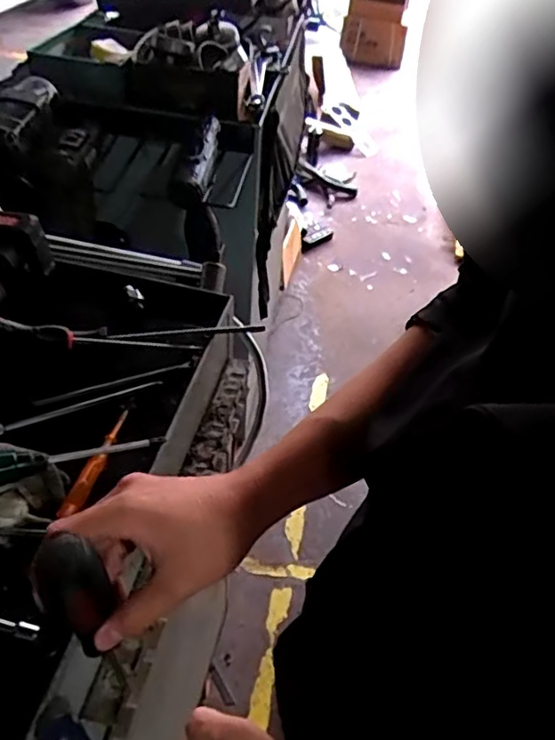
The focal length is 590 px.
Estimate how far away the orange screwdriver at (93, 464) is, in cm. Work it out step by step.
Edge pixels: (127, 409), (66, 517)
True span parallel to the image plane ~ 10.2 cm
Span in the image = sqrt((127 - 66)**2 + (517 - 409)**2) = 124 px
Depth = focal length * true span / span in the image = 590 * 10.2 / 124 = 48.5 cm
